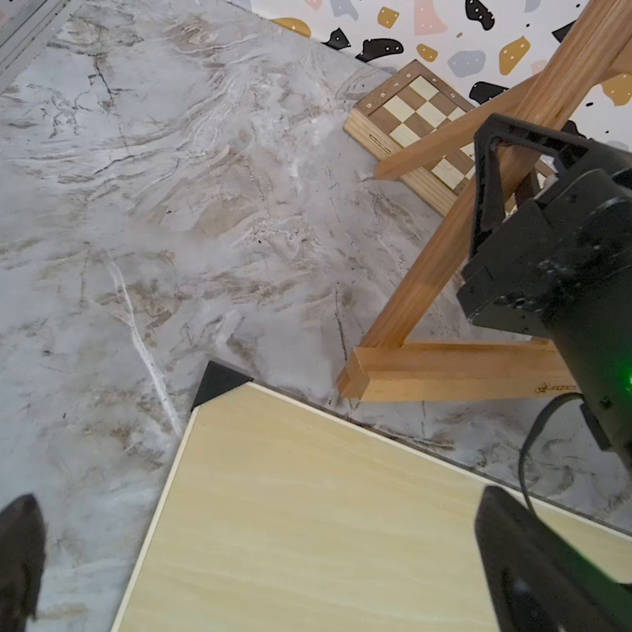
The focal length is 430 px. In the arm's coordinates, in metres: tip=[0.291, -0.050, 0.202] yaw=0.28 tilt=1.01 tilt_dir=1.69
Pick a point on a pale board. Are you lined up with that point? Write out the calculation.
Pale board: at (311, 531)
Spot straight below the gripper: (185, 525)
Gap right in the image: about 0.078 m
Gap up in the image: about -0.003 m
Image right, in the arm's axes = (cos(yaw), sin(yaw)) = (cos(0.28), sin(0.28)) = (0.961, 0.276)
Image up, in the arm's axes = (-sin(yaw), cos(yaw)) = (-0.276, 0.961)
Move = gap right * image right + gap up * image up = 0.078 * (0.961, 0.276) + (-0.003) * (-0.276, 0.961) = (0.076, 0.019) m
Target = tip + move = (0.291, -0.050) + (0.076, 0.019) = (0.367, -0.031) m
Length of the move = sqrt(0.076^2 + 0.019^2) = 0.078 m
Lined up (within 0.02 m)? 0.078 >= 0.02, so no
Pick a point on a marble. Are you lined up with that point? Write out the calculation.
Marble: at (158, 219)
Spot straight below the gripper: (185, 525)
Gap right in the image: about -0.038 m
Gap up in the image: about 0.199 m
Image right, in the arm's axes = (cos(yaw), sin(yaw)) = (cos(0.28), sin(0.28)) = (0.961, 0.276)
Image up, in the arm's axes = (-sin(yaw), cos(yaw)) = (-0.276, 0.961)
Move = gap right * image right + gap up * image up = -0.038 * (0.961, 0.276) + 0.199 * (-0.276, 0.961) = (-0.091, 0.181) m
Target = tip + move = (0.291, -0.050) + (-0.091, 0.181) = (0.200, 0.131) m
Length of the move = sqrt((-0.091)^2 + 0.181^2) = 0.203 m
Lined up (within 0.02 m)? 0.203 >= 0.02, so no
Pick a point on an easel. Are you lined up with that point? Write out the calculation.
Easel: at (609, 46)
Spot straight below the gripper: (185, 525)
Gap right in the image: about 0.140 m
Gap up in the image: about 0.158 m
Image right, in the arm's axes = (cos(yaw), sin(yaw)) = (cos(0.28), sin(0.28)) = (0.961, 0.276)
Image up, in the arm's axes = (-sin(yaw), cos(yaw)) = (-0.276, 0.961)
Move = gap right * image right + gap up * image up = 0.140 * (0.961, 0.276) + 0.158 * (-0.276, 0.961) = (0.091, 0.190) m
Target = tip + move = (0.291, -0.050) + (0.091, 0.190) = (0.382, 0.140) m
Length of the move = sqrt(0.091^2 + 0.190^2) = 0.211 m
Lined up (within 0.02 m)? 0.211 >= 0.02, so no
